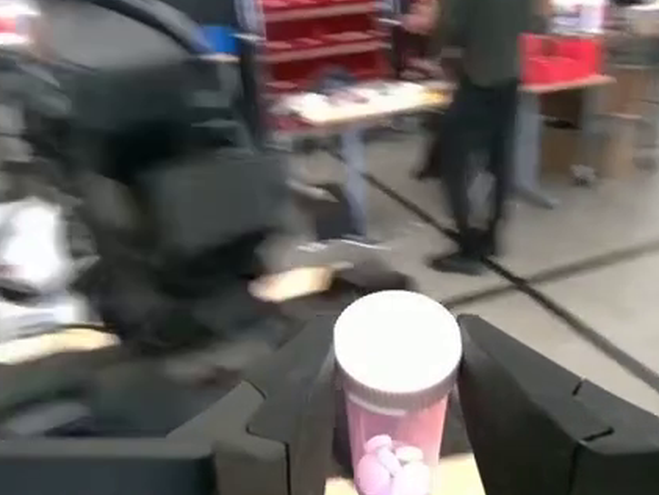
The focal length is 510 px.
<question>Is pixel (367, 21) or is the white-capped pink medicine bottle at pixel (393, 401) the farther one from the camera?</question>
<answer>pixel (367, 21)</answer>
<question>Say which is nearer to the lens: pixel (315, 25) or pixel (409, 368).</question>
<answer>pixel (409, 368)</answer>
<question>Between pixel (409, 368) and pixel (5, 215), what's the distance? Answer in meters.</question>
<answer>2.52</answer>
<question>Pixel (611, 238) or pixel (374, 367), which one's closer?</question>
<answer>pixel (374, 367)</answer>
